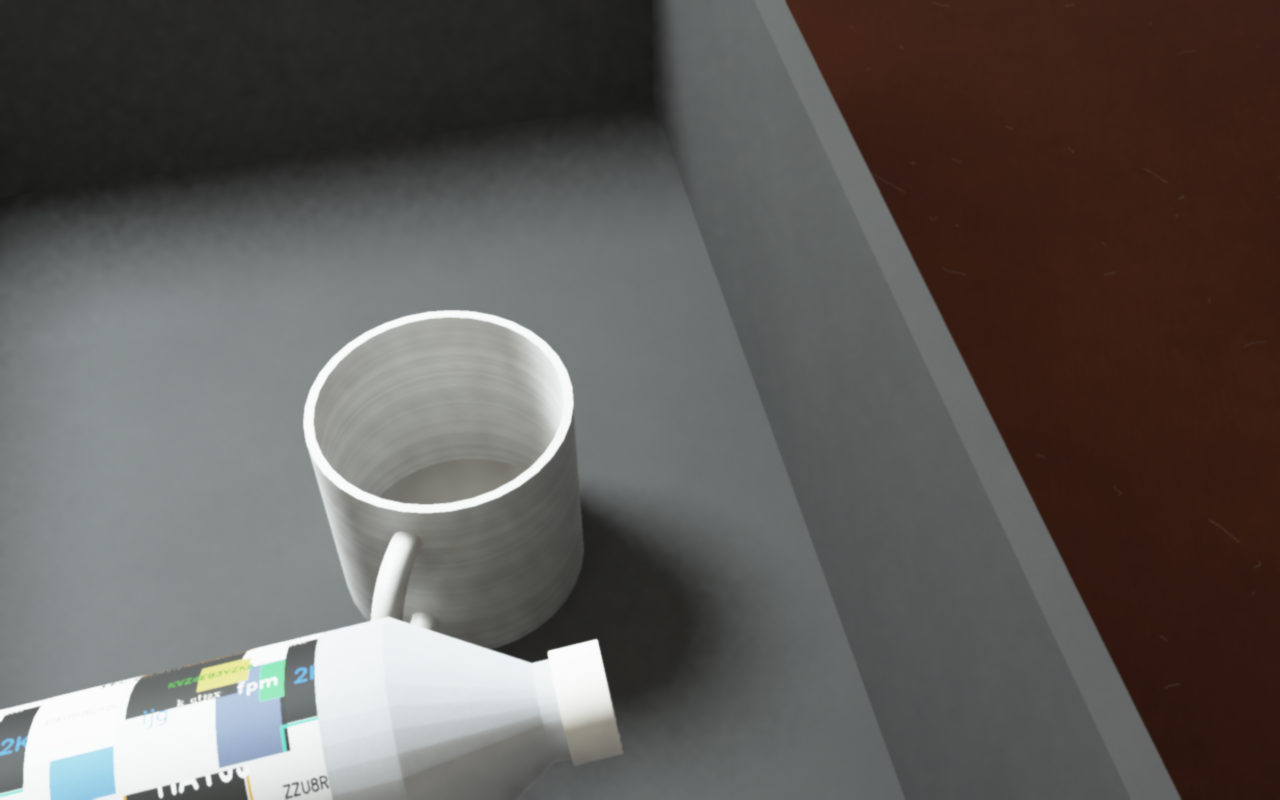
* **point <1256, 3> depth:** 80.1 cm
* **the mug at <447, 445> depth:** 58.1 cm
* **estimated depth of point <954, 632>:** 41.1 cm
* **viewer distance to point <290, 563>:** 56.1 cm
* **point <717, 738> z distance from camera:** 50.9 cm
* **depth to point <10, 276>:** 66.8 cm
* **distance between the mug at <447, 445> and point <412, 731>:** 23.7 cm
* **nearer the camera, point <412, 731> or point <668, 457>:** Point <412, 731>
